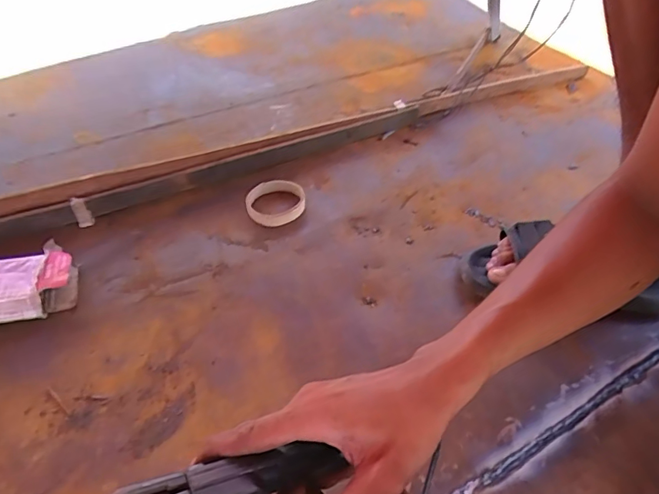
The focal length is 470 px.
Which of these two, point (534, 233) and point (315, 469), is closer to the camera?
point (315, 469)

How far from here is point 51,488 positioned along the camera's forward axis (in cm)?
44.0

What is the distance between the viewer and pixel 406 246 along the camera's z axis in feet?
2.20

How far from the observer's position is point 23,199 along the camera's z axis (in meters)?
0.65

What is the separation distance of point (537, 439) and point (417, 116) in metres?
0.63

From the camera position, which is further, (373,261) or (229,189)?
(229,189)

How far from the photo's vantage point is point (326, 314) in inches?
22.93

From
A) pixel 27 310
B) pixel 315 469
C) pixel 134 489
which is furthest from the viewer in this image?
pixel 27 310

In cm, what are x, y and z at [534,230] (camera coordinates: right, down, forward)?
(26.9, -2.1, 61.3)

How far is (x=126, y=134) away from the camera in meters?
0.87

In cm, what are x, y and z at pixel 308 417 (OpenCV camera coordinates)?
(-1.3, 10.2, 28.1)

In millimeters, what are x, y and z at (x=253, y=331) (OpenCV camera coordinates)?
(-92, 102, 568)

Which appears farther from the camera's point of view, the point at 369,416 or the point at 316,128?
the point at 316,128

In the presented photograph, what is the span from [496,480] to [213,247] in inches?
17.48

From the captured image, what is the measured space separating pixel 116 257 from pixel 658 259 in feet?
2.01

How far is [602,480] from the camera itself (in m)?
0.45

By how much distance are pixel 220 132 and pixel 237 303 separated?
425 mm

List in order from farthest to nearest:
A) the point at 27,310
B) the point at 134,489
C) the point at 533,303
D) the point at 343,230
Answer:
1. the point at 343,230
2. the point at 27,310
3. the point at 533,303
4. the point at 134,489

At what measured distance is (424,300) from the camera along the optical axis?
60.0 centimetres

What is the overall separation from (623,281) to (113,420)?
490 millimetres

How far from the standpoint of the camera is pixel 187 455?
46.7 cm

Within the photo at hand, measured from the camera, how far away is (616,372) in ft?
1.73

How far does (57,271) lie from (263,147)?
354mm
